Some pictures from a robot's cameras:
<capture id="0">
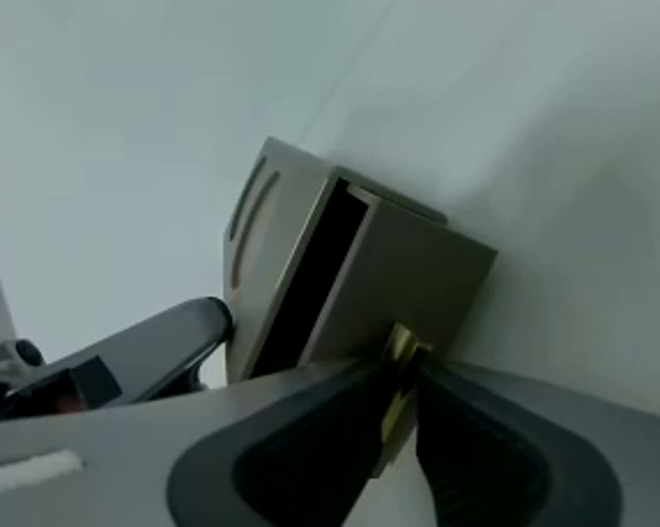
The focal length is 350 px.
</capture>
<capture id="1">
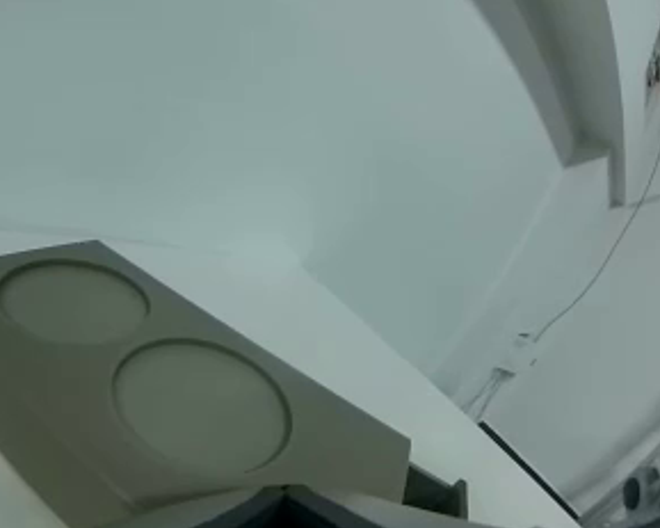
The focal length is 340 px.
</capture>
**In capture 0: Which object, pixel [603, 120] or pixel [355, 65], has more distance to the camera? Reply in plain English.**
The more distant is pixel [355, 65].

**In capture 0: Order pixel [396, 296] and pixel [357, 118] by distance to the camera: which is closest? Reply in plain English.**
Going with pixel [396, 296].

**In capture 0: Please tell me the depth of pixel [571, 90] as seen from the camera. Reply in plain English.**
11.0 cm from the camera.

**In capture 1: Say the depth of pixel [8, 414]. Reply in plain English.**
Close to 8.7 cm.

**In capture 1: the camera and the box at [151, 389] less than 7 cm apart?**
No

